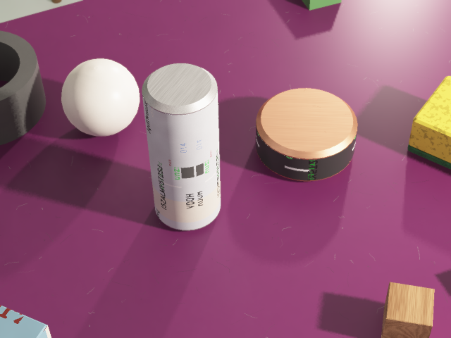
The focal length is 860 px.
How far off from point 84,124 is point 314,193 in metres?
0.201

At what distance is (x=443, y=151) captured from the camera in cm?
71.6

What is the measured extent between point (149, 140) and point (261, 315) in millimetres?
152

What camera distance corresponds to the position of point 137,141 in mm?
753

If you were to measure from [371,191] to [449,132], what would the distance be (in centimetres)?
7.9

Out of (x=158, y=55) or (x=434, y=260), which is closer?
(x=434, y=260)

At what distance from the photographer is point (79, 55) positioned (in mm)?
834

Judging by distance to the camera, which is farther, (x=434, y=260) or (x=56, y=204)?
(x=56, y=204)

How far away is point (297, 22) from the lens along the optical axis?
86.6cm

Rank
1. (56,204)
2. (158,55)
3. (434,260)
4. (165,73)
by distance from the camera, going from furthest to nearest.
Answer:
1. (158,55)
2. (56,204)
3. (434,260)
4. (165,73)

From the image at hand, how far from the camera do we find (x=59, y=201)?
27.82 inches

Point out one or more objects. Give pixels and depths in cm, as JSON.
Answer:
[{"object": "cube", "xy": [408, 312], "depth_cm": 59.2}]

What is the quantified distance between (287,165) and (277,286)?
0.359 ft

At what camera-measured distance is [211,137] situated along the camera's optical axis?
618 millimetres

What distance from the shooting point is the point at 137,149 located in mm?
746

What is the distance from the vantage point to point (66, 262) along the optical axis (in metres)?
0.664

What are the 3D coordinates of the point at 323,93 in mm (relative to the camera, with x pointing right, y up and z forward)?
(85, 65, 741)

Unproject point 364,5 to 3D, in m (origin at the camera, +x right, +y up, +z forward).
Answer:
(0.143, 0.167, 0.883)
